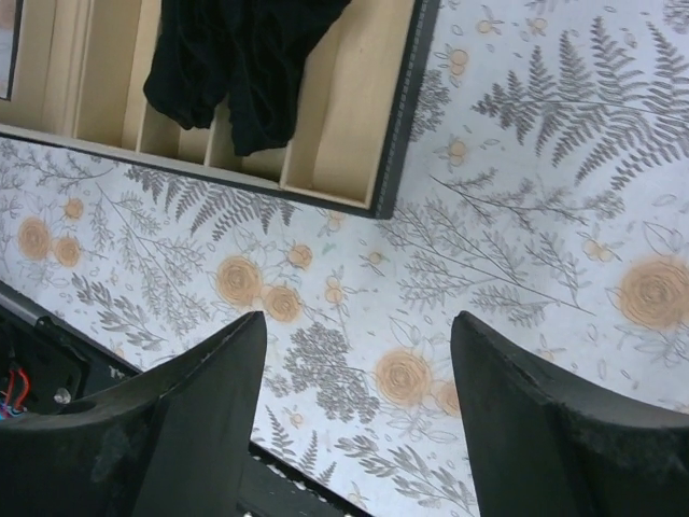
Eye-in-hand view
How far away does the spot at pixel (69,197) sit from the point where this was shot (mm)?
Around 418 mm.

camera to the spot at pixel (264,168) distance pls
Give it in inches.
Roughly 13.5 in.

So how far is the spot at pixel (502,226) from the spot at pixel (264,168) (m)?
About 0.173 m.

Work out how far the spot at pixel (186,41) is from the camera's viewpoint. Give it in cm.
It's roughly 26.7 cm from the lens.

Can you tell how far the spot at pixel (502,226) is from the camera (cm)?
I'd estimate 30.4 cm.

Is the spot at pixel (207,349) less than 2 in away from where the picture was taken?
No

